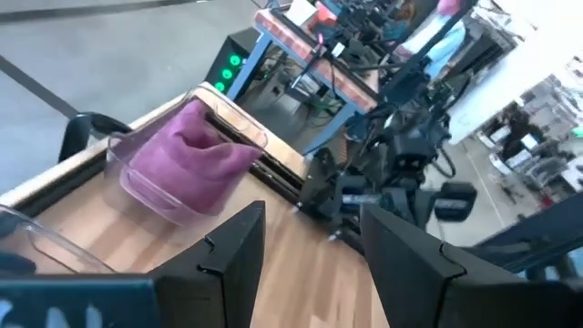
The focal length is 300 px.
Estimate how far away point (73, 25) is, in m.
1.860
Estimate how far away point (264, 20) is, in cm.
157.8
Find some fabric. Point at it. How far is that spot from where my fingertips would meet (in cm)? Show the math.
Where the fingertips would meet: at (321, 218), depth ≈ 11.0 cm
Fabric: at (195, 167), depth ≈ 45.0 cm
Ahead = object depth - fingertip depth = 45.0 - 11.0 = 34.0 cm
Right of the fingertips ≈ -16.0 cm
Down from the fingertips ≈ -1.9 cm
Distance = √(ahead² + right² + down²) = √(34.0² + (-16.0)² + (-1.9)²) = 37.6 cm
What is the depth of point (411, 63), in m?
1.682
